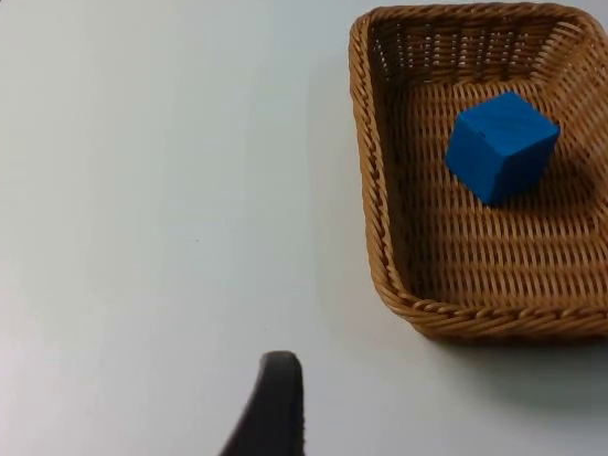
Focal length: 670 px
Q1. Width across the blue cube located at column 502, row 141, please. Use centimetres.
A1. 7.6

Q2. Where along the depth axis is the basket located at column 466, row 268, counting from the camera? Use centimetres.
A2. 45.8

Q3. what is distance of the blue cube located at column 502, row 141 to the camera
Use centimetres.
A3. 45.8

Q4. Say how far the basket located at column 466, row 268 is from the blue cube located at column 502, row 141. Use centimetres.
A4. 8.9

